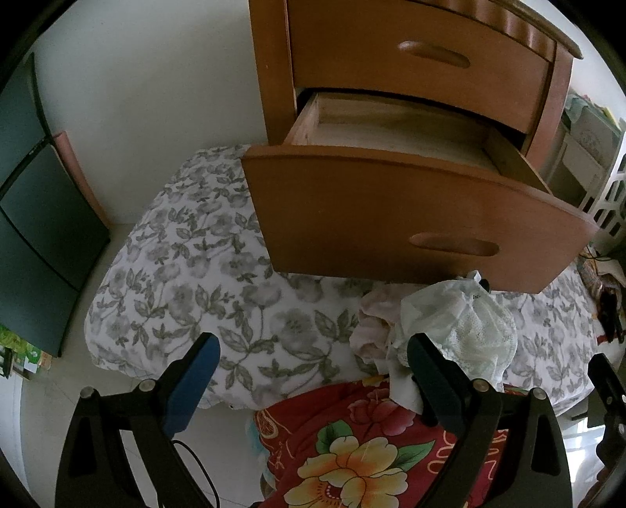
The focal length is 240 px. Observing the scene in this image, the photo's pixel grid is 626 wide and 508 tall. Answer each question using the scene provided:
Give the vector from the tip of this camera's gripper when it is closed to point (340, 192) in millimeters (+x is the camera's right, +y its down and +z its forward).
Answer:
(21, -90, 36)

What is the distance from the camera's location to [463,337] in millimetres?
156

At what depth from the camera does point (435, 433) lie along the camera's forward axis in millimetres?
141

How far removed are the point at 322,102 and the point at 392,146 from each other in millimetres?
150

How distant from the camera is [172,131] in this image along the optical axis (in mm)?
672

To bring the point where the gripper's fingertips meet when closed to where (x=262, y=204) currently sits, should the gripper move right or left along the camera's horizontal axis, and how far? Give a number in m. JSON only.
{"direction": "left", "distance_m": 0.039}

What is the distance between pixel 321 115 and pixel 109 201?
1.389 m

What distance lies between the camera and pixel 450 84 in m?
0.204

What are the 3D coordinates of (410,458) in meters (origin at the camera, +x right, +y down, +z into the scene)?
(0.077, 0.148, 0.131)

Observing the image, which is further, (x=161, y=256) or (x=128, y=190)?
(x=128, y=190)

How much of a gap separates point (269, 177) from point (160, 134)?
34.60 inches

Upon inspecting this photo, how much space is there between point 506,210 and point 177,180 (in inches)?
30.20

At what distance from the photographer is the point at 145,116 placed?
60.7 cm

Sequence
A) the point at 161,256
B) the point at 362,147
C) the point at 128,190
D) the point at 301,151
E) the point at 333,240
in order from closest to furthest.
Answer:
the point at 301,151, the point at 333,240, the point at 362,147, the point at 161,256, the point at 128,190

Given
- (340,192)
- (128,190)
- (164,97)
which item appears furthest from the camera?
(128,190)

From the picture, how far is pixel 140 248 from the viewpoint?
1.521 ft

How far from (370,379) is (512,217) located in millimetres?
229

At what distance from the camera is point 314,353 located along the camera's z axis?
326mm

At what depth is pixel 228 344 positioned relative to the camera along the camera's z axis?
337 millimetres

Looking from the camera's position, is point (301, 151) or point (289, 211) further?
point (289, 211)

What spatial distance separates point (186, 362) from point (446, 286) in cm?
19.2

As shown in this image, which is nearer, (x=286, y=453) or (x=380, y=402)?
(x=380, y=402)

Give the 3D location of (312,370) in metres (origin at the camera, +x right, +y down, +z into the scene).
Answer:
(0.002, 0.142, 0.313)

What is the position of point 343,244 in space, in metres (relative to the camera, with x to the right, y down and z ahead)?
(0.028, -0.022, 0.214)

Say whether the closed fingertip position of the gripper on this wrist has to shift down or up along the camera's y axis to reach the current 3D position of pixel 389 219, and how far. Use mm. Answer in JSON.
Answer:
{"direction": "up", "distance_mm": 74}

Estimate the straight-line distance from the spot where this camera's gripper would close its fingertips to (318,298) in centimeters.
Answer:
24.5

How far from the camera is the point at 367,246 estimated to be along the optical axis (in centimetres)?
21.0
